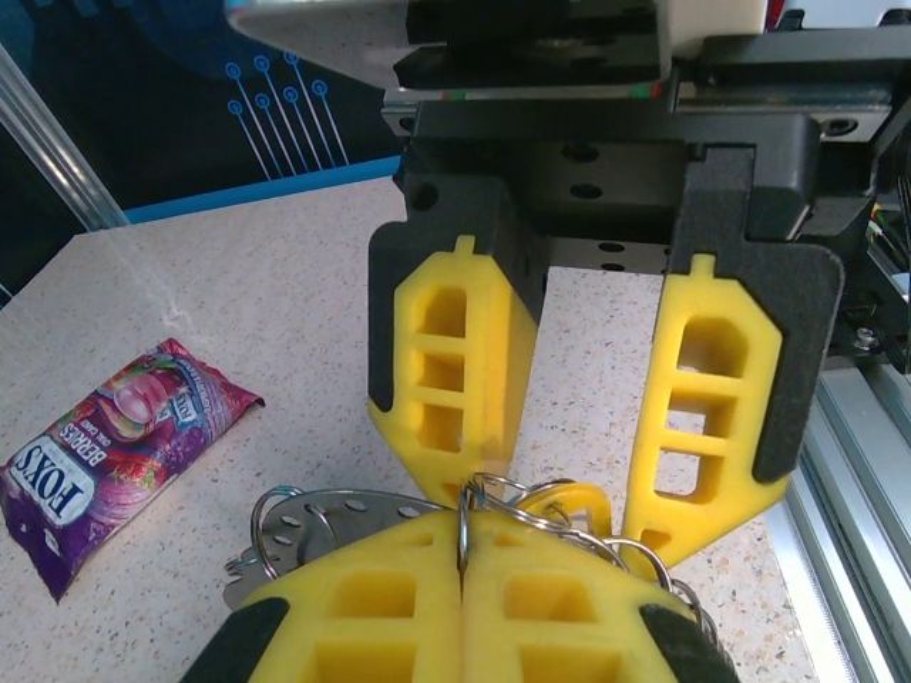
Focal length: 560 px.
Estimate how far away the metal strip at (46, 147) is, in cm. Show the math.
Physical span ≈ 5.1 cm
Edge pixels: (32, 158), (66, 133)
Span in the image = √((66 - 32)² + (158 - 133)²) = 42 px
Distance = focal length · physical span / span in the image = 560 · 5.1 / 42 = 68.0 cm
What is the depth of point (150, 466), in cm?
35.6
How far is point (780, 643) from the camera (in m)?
0.23
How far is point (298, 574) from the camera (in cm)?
7.1
